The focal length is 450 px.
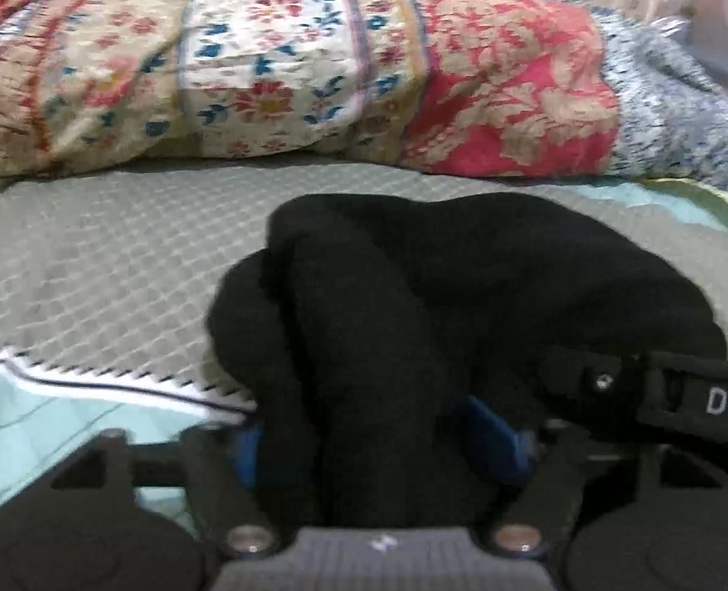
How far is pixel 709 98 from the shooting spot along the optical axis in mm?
438

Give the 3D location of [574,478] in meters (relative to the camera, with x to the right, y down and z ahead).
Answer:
(0.040, 0.035, 0.075)

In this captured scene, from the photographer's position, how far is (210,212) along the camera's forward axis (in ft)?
0.875

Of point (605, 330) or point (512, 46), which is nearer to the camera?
point (605, 330)

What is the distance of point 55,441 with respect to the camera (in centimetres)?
13.8

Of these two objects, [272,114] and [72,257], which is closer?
[72,257]

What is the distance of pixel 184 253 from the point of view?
0.765 feet

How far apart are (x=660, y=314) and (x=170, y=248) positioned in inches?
9.21

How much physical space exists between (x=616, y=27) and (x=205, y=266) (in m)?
0.490

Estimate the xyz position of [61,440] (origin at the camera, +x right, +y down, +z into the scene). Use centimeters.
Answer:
(-11.7, 5.5, 14.0)

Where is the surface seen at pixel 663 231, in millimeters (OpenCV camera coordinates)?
(281, -61, 357)

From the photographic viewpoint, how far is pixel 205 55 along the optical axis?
0.845 ft

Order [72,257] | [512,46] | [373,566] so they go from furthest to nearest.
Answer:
[512,46] → [72,257] → [373,566]

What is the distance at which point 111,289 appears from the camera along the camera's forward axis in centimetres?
20.3

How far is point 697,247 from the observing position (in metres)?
0.346

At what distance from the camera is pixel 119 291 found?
0.666ft

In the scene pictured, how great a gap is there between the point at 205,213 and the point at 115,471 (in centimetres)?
21.0

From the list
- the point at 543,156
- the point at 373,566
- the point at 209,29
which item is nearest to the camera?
the point at 373,566

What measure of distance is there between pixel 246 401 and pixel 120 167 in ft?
0.741

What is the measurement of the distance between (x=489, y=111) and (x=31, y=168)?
14.05 inches

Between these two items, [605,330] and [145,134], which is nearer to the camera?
[605,330]

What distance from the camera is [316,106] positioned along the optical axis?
0.296m

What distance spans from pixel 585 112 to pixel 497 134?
0.096 meters
